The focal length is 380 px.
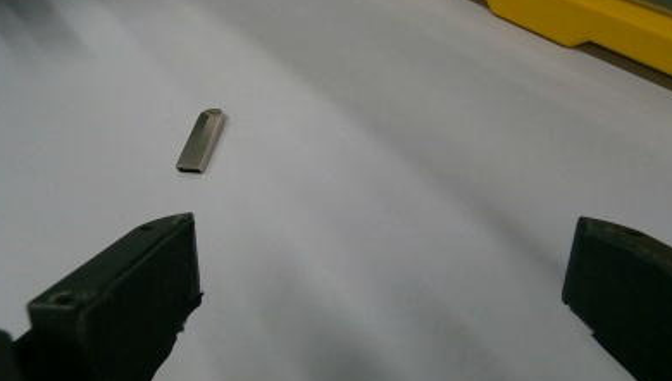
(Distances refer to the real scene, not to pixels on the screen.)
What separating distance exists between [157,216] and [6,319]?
0.062 metres

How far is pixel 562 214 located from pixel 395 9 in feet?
0.534

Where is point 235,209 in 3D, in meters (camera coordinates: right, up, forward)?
(-0.043, -0.008, 0.160)

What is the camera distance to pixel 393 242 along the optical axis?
0.473ft

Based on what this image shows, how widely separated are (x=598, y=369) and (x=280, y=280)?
0.353 ft

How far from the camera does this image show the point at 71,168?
0.605ft

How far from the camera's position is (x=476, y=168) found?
0.160 metres

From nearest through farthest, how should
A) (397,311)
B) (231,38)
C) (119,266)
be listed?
(119,266)
(397,311)
(231,38)

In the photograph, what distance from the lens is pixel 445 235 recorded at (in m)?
0.144

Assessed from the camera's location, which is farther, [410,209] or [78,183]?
[78,183]

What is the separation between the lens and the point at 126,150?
0.614 feet

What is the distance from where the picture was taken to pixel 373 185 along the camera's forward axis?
16.0cm

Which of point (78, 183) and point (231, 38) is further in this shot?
point (231, 38)

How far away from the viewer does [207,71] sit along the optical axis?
21.8 centimetres

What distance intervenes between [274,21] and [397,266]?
0.181m

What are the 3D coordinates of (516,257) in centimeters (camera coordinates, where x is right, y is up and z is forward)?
(6.6, -2.5, 13.5)

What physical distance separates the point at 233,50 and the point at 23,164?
0.409 feet

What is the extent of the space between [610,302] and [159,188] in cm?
16.9

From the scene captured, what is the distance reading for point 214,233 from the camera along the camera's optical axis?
0.155 m

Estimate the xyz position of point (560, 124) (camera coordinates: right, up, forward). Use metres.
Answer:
(0.103, 0.030, 0.169)

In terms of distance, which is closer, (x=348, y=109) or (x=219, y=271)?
(x=219, y=271)

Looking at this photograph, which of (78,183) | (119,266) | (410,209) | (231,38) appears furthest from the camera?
(231,38)

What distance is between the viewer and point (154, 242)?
0.234 ft
